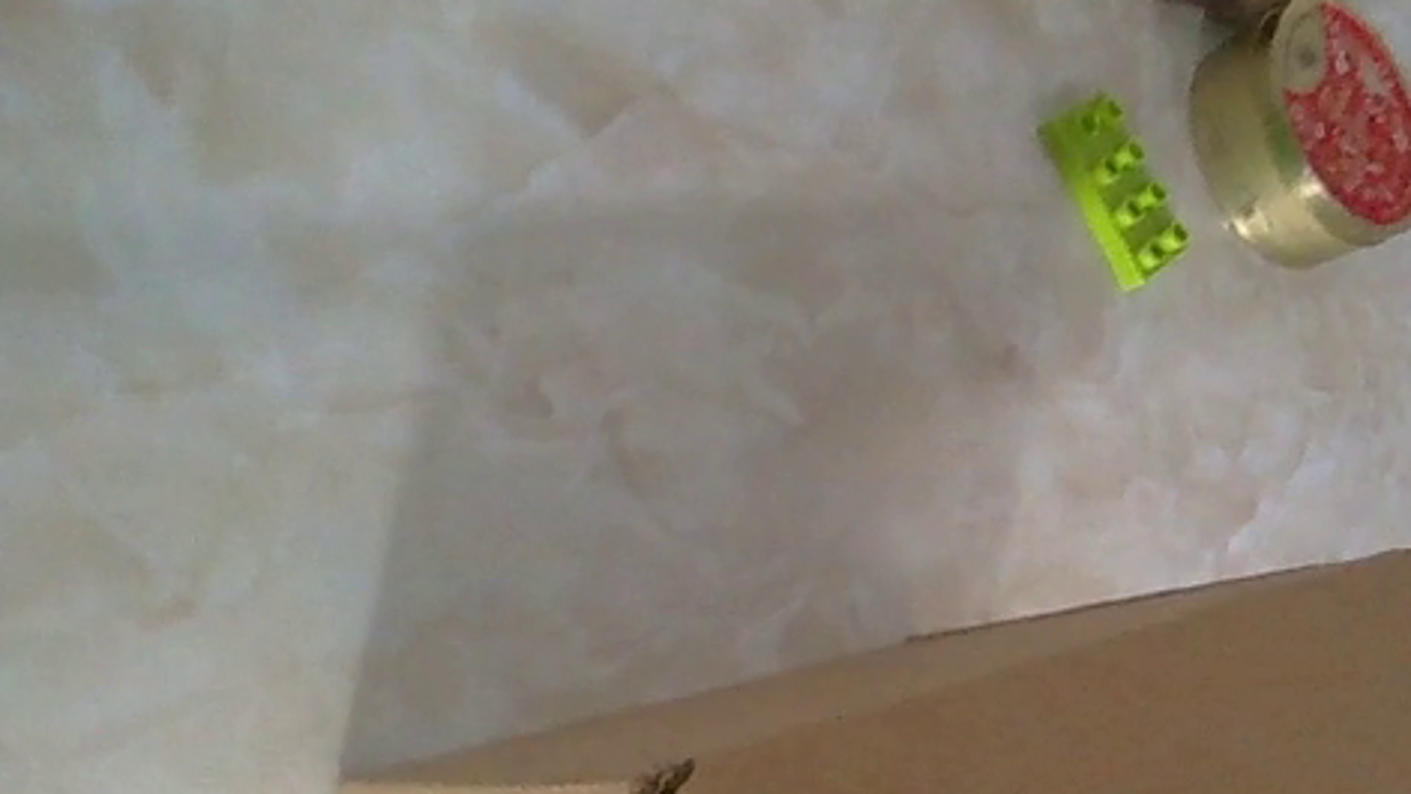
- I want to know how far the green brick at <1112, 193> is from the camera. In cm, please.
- 40 cm
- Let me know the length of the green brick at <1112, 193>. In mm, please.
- 62 mm
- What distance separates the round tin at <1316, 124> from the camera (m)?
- 0.43 m
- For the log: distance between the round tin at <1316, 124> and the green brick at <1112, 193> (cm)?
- 9 cm
